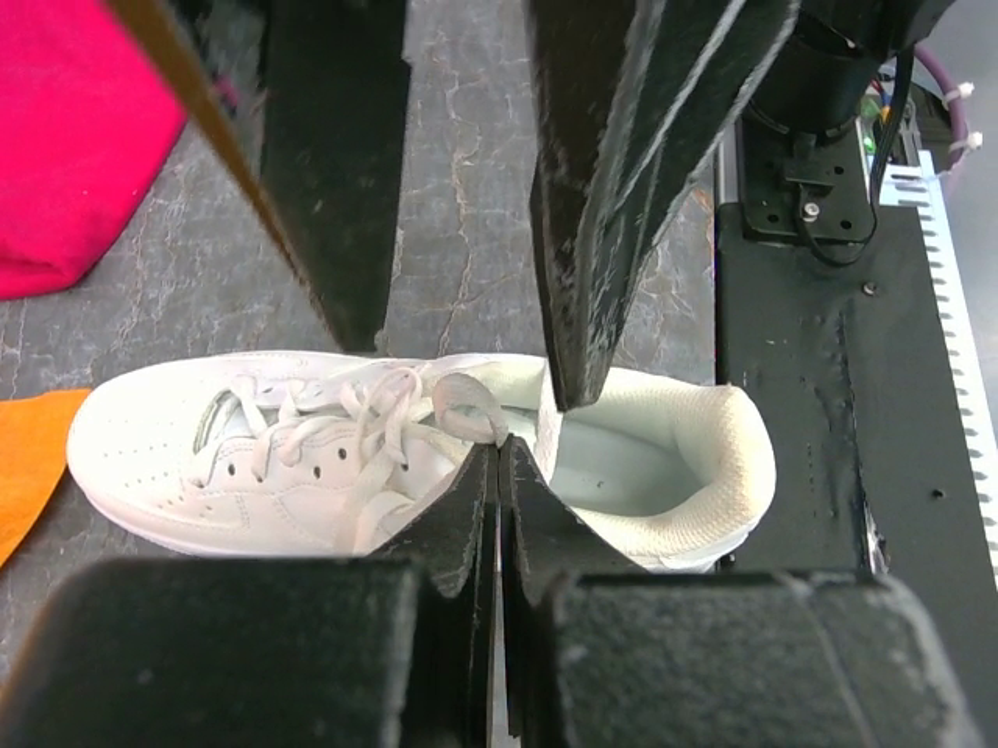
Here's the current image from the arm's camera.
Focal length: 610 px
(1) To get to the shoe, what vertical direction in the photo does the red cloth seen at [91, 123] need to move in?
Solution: down
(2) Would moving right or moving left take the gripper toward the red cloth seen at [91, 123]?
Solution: left
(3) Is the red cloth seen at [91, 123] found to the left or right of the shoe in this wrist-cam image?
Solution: left
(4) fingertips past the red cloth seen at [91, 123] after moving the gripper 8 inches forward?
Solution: No
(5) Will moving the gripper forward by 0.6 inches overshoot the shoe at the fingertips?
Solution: No
